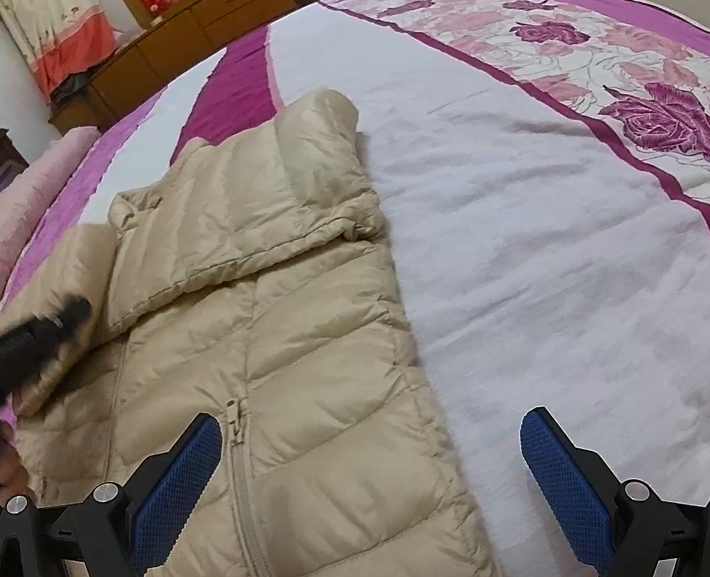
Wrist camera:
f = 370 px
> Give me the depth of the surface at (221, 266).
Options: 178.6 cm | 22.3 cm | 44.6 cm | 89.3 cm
22.3 cm
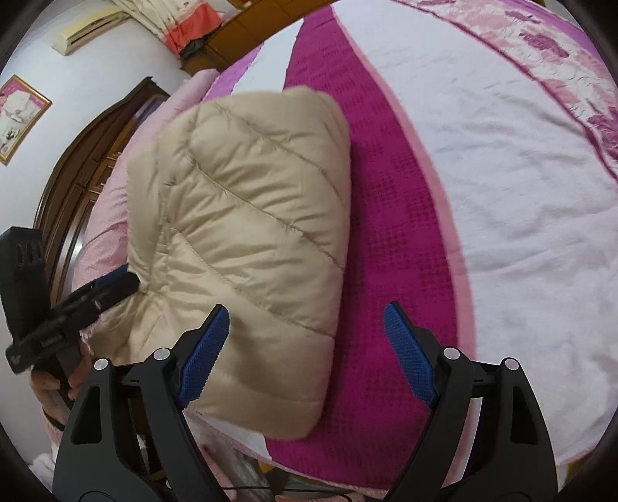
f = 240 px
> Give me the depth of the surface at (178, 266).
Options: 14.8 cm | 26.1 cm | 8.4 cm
14.8 cm
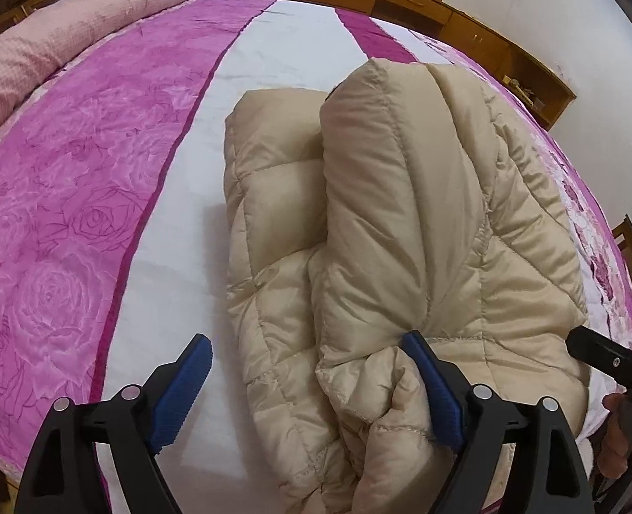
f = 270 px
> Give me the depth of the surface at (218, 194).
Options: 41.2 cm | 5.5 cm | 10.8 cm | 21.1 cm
21.1 cm
